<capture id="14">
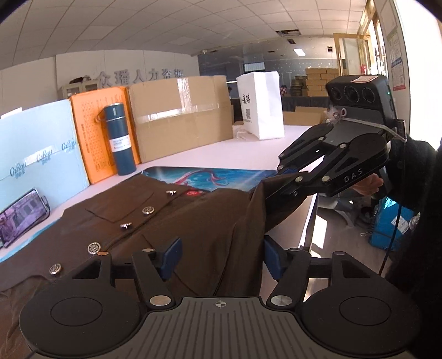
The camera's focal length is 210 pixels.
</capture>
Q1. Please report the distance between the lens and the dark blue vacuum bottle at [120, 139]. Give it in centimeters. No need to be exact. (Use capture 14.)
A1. I'd say 55 cm.

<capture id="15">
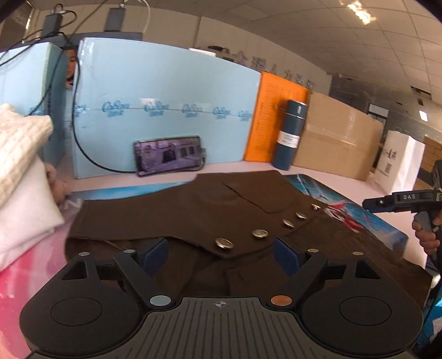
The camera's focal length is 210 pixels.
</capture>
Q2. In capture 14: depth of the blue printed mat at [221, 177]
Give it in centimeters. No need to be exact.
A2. Roughly 46 cm from the viewpoint.

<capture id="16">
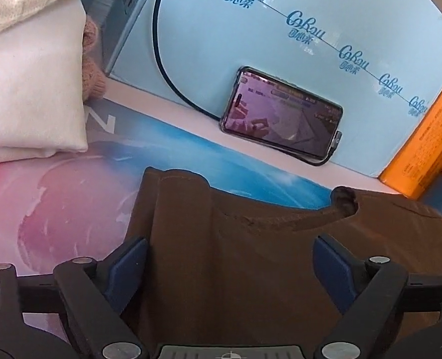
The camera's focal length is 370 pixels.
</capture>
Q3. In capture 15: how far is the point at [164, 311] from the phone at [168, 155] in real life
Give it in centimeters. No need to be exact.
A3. 41 cm

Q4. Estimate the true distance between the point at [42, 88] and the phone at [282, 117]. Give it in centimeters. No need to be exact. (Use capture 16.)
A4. They're about 30 cm apart.

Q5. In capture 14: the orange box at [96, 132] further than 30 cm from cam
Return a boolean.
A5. True

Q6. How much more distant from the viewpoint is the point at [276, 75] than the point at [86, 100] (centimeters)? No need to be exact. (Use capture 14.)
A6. About 19 cm further away.

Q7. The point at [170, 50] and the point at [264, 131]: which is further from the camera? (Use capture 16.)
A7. The point at [264, 131] sits farther back.

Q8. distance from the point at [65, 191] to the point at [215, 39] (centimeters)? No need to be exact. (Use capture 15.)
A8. Estimated: 442 cm.

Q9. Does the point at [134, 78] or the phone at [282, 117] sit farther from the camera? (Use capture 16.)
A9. The phone at [282, 117] is deeper.

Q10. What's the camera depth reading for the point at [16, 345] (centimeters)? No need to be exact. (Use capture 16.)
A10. Close to 6 cm.

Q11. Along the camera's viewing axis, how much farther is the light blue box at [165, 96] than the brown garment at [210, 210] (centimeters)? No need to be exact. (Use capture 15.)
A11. Close to 7 cm.

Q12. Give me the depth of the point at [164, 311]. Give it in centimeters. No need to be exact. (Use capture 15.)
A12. I'd estimate 5 cm.

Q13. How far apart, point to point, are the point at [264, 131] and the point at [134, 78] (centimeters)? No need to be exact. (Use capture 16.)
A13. Around 16 cm.

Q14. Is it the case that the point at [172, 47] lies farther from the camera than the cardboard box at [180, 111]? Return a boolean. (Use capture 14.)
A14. True

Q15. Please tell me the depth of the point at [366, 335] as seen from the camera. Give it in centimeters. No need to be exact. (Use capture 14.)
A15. I'd estimate 4 cm.

